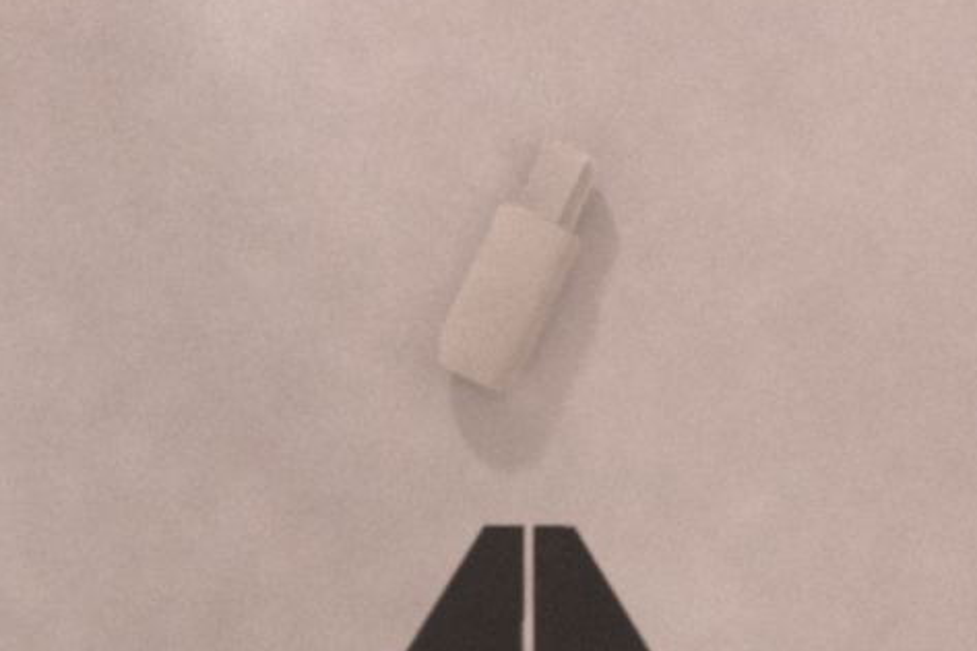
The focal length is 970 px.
From the lens, pixel (788, 323) is about 19.9 centimeters away.
The lateral shift required before the jaws line up with pixel (178, 375) is 6.7 centimeters left.
The side offset from the fingertips to pixel (788, 323) works out to 5.3 centimeters right.
Measured along the approach axis, the fingertips are short of pixel (178, 375) by 6.7 centimeters.
